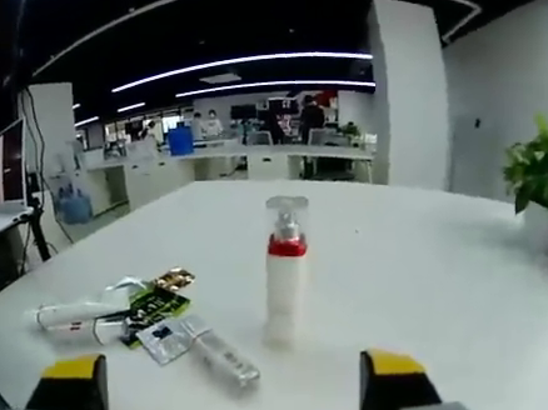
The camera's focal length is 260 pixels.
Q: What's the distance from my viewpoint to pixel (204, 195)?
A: 962 mm.
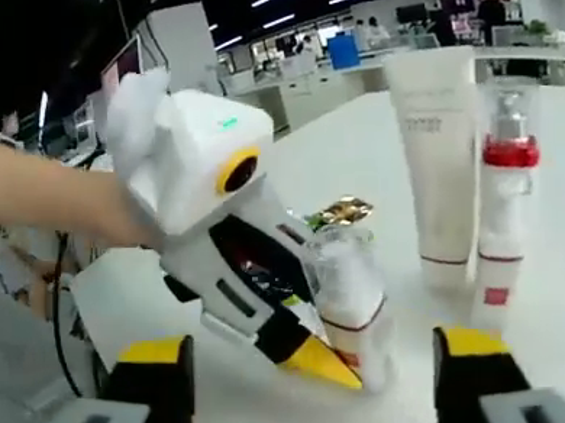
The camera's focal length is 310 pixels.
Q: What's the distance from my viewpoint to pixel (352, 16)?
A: 4545 mm.
